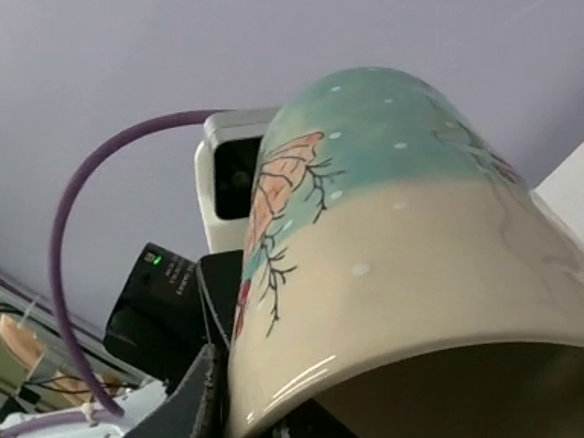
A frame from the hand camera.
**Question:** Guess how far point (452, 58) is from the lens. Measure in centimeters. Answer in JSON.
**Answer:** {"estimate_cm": 58.5}

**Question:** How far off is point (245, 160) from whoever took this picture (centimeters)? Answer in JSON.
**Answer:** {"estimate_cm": 25.2}

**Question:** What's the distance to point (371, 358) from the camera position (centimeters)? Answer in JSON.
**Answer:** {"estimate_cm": 9.2}

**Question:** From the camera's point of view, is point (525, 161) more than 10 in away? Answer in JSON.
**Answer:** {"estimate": true}

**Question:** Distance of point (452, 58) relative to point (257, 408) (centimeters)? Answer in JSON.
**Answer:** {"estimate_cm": 54.3}

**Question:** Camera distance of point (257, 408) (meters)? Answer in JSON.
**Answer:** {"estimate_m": 0.098}

